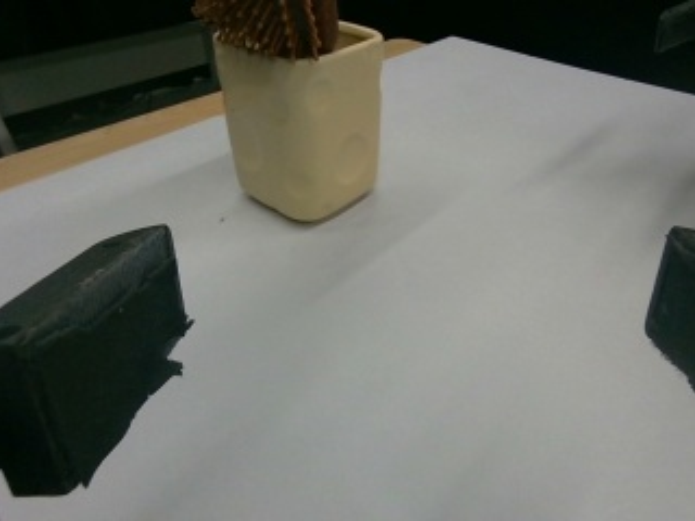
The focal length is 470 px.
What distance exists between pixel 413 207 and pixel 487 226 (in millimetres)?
55

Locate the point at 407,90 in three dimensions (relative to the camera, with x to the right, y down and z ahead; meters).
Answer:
(0.067, -0.189, 0.518)

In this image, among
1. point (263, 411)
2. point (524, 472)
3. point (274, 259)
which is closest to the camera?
point (524, 472)

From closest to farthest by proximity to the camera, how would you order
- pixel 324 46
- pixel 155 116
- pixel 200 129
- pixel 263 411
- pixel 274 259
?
pixel 263 411
pixel 324 46
pixel 274 259
pixel 200 129
pixel 155 116

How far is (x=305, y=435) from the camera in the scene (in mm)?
206

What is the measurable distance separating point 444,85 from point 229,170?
283 millimetres

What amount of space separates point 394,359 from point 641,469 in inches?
4.65

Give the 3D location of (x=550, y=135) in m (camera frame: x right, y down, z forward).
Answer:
(0.193, -0.118, 0.433)

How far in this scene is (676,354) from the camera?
0.07 m

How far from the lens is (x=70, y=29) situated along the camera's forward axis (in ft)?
5.10

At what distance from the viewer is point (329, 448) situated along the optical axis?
20.1 cm

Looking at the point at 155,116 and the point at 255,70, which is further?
the point at 155,116

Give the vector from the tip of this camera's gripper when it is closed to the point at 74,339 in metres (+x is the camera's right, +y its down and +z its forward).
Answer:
(-0.049, 0.015, -0.042)

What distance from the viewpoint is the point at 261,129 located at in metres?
0.29

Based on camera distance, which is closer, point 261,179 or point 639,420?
point 639,420

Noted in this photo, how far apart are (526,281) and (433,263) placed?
2.27 inches

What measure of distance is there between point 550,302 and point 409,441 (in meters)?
0.12

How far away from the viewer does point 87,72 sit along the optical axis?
1543mm

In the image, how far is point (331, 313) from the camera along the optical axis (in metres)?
0.26

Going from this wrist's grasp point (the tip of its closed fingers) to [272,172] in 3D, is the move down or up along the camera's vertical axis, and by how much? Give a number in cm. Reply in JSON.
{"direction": "up", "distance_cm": 5.1}

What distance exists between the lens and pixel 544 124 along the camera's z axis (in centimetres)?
45.0

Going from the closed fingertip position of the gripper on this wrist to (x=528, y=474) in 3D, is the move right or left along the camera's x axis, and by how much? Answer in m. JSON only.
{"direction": "right", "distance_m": 0.063}

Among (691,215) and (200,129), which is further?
(200,129)

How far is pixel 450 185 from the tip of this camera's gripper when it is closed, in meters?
0.27

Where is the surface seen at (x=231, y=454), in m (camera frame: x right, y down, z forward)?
(-0.048, 0.081, 0.200)

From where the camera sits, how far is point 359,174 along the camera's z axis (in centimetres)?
32.4
